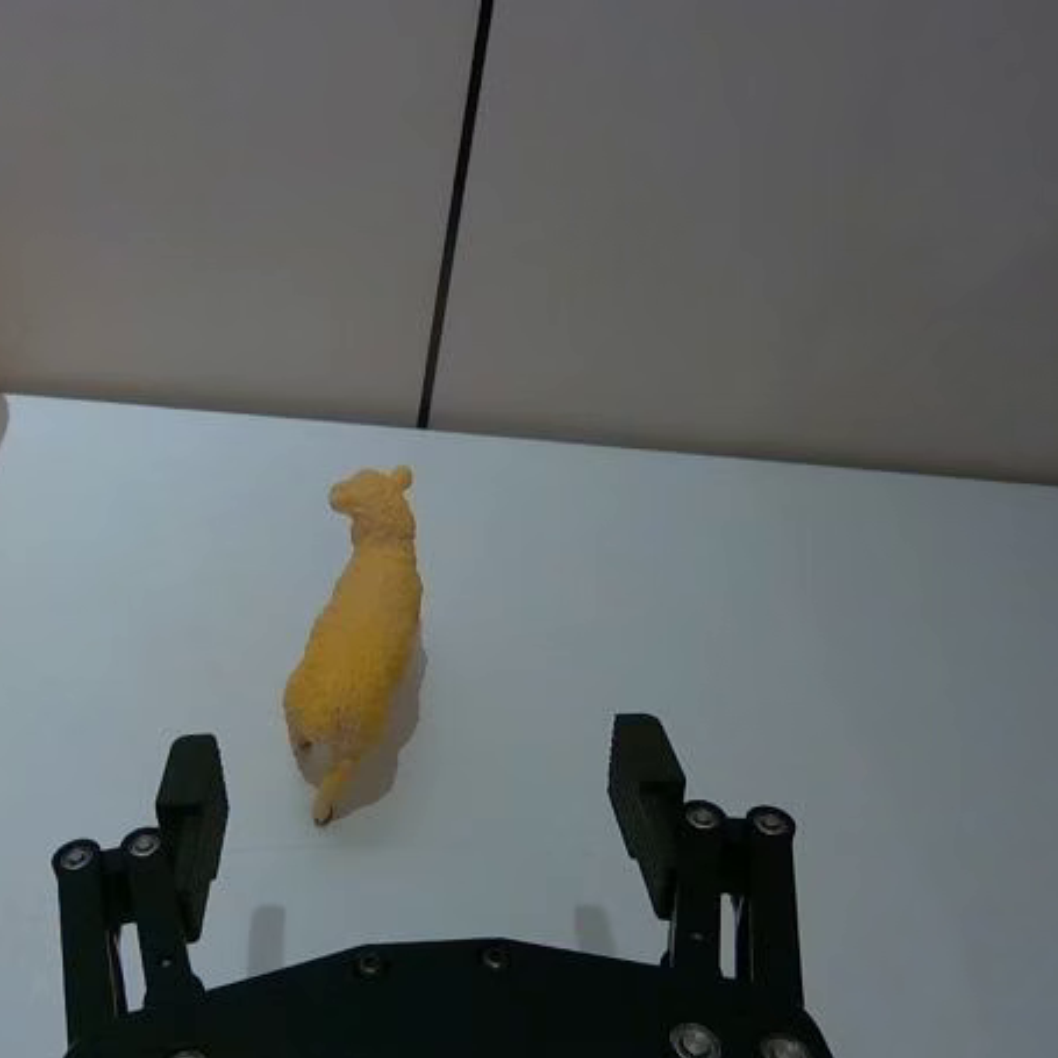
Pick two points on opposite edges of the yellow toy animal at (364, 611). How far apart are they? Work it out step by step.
Real span ≈ 10.8 cm
Endpoints: (317, 824), (398, 465)
Span in pixels = √((398 - 317)² + (824 - 465)²) = 368 px
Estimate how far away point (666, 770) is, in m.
0.16
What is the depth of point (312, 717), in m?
0.24
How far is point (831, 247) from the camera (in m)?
0.37
